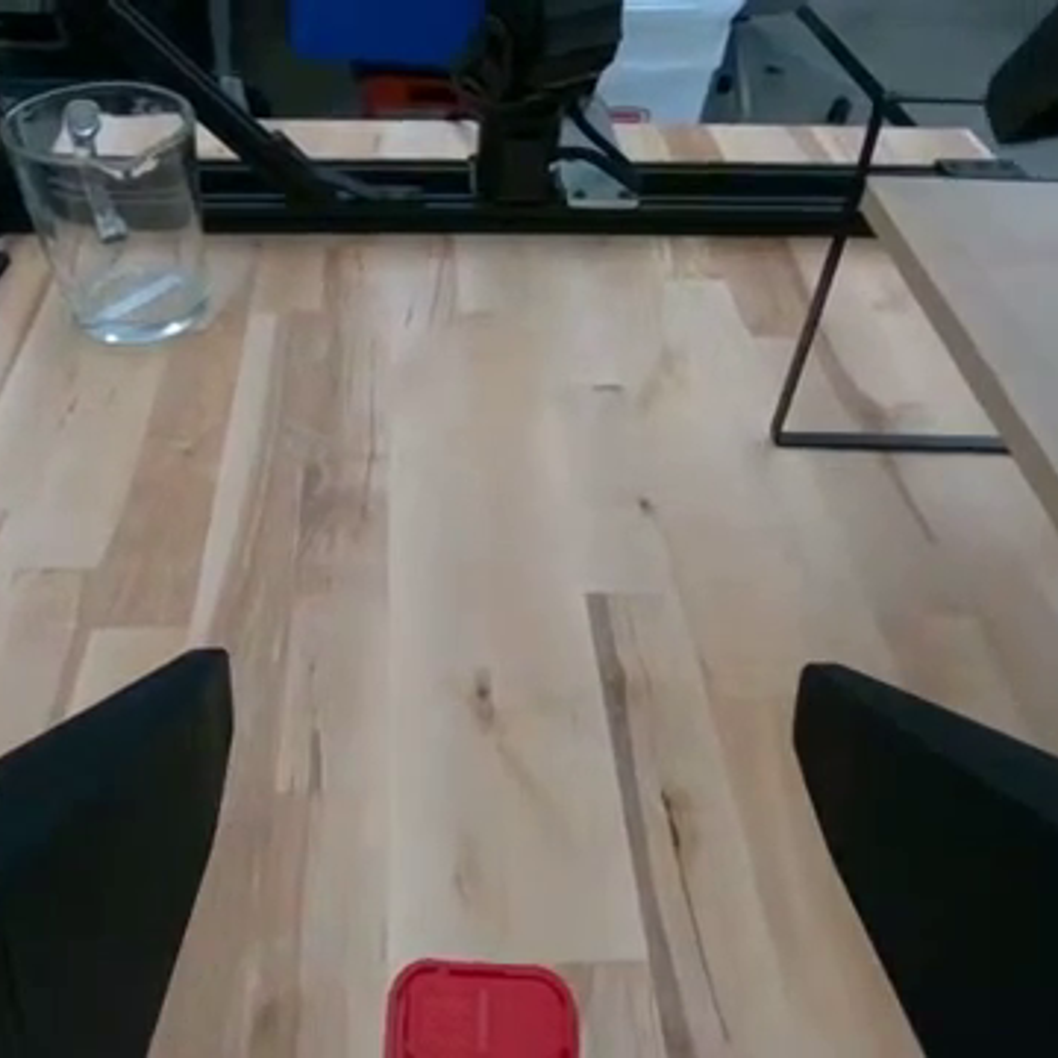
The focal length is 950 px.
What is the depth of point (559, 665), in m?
0.415
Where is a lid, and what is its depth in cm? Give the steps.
Position in the image: (468, 1009)
Edge pixels: (389, 1009), (574, 1009)
Size in the image = 574 - 389 = 185 px
Physical size ~ 4.7 cm
Depth = focal length * physical size / size in the image = 950 * 4.7 / 185 = 24.1 cm
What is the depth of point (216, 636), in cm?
42.2
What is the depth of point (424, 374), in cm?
55.8
